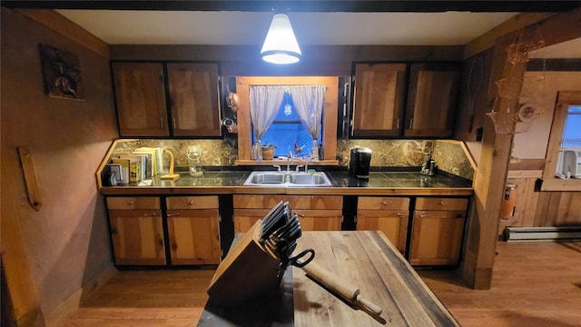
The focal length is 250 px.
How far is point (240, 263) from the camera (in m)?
0.88
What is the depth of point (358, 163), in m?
2.57
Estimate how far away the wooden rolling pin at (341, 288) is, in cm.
93.6
